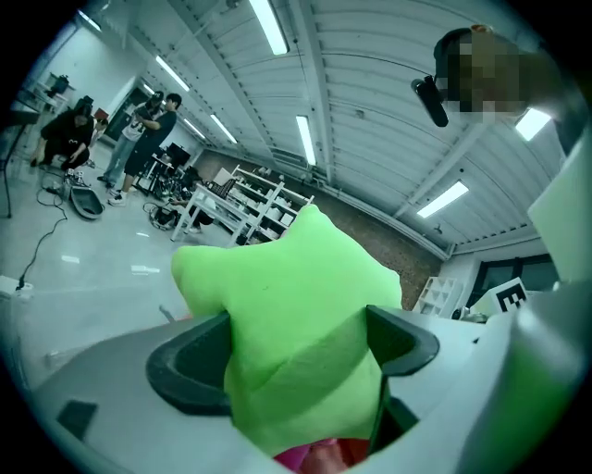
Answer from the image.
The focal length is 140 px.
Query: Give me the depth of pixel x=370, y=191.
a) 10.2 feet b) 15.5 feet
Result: a
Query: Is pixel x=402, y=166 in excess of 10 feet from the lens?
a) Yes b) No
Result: b
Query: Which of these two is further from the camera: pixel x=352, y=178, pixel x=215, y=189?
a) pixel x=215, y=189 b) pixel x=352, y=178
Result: b
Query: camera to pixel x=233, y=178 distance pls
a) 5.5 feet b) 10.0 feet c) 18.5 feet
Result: a
